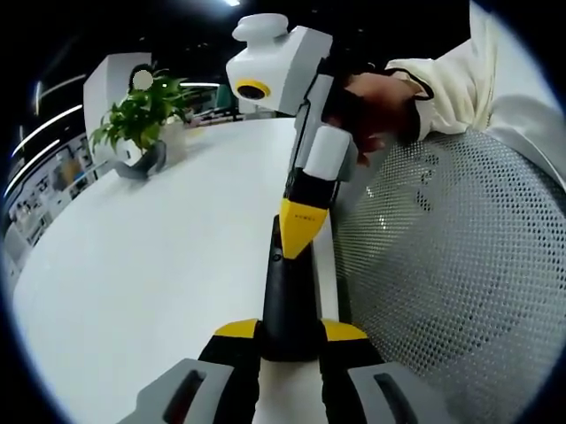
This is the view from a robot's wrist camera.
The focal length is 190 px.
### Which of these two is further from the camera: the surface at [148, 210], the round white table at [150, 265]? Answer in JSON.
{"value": "surface at [148, 210]"}

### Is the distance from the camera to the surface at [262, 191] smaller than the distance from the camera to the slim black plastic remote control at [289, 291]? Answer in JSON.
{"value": false}

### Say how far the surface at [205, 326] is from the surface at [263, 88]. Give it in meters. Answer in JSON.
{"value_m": 0.186}

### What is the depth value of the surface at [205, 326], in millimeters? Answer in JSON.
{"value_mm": 115}

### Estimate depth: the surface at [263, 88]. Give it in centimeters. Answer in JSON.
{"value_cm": 12.2}

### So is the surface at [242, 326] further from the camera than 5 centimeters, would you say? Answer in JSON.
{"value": true}

